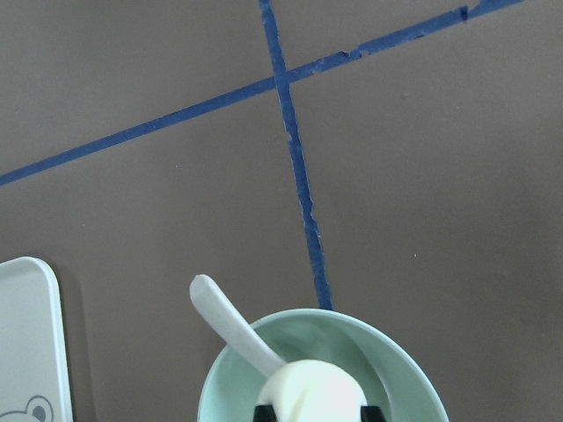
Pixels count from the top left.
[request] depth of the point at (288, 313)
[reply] 22.4 centimeters
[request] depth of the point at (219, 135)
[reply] 31.5 centimeters
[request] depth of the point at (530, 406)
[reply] 22.7 centimeters
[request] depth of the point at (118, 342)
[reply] 32.5 centimeters
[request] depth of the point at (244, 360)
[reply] 23.9 centimeters
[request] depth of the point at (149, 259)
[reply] 32.4 centimeters
